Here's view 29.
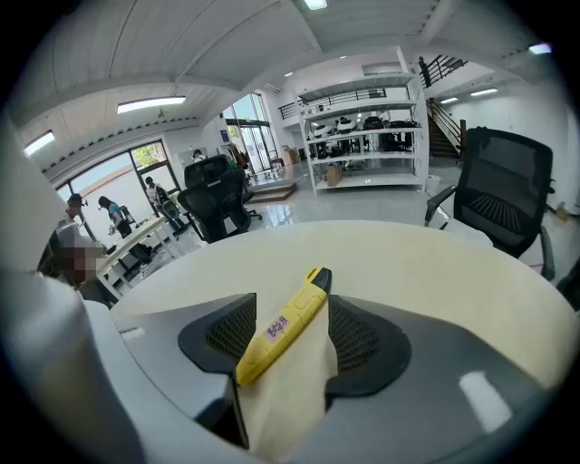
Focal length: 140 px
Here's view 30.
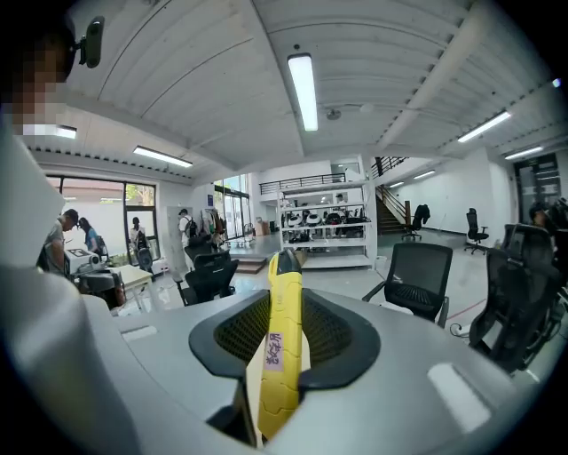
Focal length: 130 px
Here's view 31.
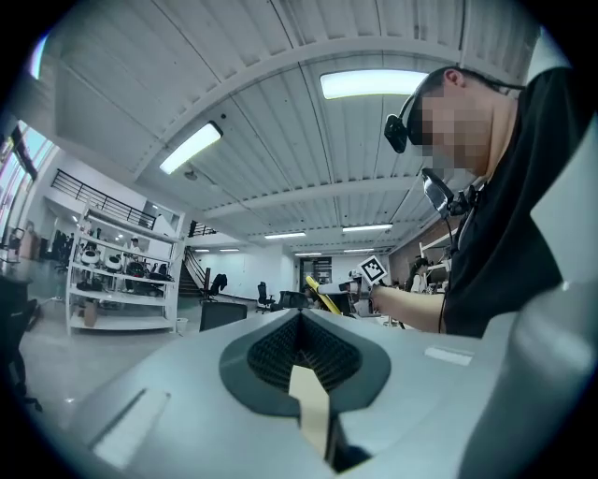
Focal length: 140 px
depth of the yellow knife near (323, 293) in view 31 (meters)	0.38
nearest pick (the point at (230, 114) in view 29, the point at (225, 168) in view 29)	point at (225, 168) in view 29
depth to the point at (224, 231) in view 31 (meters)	4.04
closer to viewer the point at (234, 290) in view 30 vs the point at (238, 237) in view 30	point at (234, 290) in view 30
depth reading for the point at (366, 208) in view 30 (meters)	2.75
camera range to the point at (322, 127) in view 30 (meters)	2.14
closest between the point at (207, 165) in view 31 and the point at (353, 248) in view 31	point at (207, 165) in view 31
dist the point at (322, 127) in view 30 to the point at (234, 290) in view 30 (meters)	3.46
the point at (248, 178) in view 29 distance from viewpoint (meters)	4.84
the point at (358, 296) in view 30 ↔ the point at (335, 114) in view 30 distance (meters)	2.58
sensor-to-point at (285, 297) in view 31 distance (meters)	1.31
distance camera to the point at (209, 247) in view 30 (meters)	2.57
